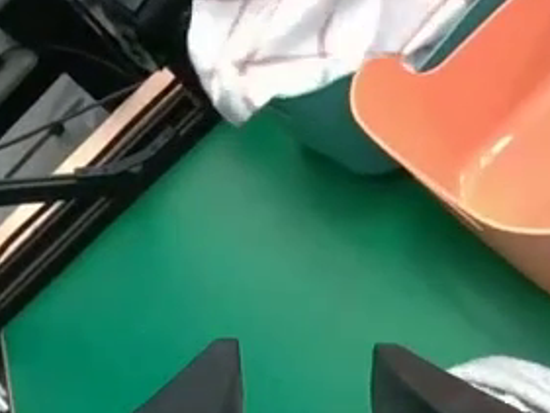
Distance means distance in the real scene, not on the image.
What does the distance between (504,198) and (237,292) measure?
0.691ft

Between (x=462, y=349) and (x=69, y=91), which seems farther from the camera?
(x=69, y=91)

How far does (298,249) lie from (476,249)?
140mm

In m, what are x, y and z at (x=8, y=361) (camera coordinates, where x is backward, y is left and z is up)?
(-0.630, 0.276, -0.160)

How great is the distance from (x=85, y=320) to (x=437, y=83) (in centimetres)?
38.4

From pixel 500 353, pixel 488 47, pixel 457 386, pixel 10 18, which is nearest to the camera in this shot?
pixel 457 386

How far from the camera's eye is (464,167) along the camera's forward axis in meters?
0.45

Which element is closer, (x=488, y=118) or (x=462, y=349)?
(x=462, y=349)

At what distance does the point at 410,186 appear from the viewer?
467mm

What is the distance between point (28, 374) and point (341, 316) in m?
0.34

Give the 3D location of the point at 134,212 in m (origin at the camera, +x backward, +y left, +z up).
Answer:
(-0.648, 0.146, -0.007)

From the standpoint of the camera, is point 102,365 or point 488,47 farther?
point 102,365

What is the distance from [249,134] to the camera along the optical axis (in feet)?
2.01

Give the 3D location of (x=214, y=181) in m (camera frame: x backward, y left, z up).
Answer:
(-0.603, 0.058, 0.023)

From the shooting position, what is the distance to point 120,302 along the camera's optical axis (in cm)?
58.1

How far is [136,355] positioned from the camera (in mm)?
530

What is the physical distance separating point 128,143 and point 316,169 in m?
0.27

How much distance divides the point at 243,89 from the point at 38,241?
35.3 centimetres

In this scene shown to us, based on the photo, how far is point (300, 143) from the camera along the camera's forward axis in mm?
563

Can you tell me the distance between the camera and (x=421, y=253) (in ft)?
1.41

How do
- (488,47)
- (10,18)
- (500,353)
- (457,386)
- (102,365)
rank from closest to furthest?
1. (457,386)
2. (500,353)
3. (488,47)
4. (102,365)
5. (10,18)

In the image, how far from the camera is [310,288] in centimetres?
46.5

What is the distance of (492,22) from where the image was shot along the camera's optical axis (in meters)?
0.43
